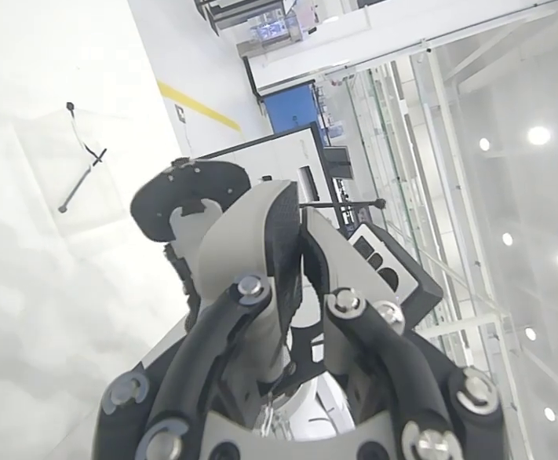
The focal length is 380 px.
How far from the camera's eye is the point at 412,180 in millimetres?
4897

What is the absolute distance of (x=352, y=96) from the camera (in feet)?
15.723

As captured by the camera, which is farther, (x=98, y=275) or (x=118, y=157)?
(x=118, y=157)

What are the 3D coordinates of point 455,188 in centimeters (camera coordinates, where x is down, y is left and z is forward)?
(-56.7, -241.5, 463.1)

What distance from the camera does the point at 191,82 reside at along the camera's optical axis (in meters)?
2.362

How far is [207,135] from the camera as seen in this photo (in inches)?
94.99

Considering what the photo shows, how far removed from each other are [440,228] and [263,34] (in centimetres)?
353.3

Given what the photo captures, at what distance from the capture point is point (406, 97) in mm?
4714

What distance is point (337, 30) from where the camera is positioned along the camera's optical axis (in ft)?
10.534

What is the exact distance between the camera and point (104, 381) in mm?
287

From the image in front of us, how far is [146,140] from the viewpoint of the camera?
1.483ft

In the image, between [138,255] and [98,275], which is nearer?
[98,275]

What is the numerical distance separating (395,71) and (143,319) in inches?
203.54

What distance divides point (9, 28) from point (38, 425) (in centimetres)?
29.3

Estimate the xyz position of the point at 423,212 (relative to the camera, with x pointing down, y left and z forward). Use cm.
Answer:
(-26.2, -210.6, 497.9)

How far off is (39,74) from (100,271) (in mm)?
176

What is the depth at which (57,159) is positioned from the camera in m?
0.300

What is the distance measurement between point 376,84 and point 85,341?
513.7cm

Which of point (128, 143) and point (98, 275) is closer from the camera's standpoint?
point (98, 275)

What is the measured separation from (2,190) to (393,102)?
202.11 inches

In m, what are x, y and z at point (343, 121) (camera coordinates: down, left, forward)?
(-1.555, -0.929, 4.884)
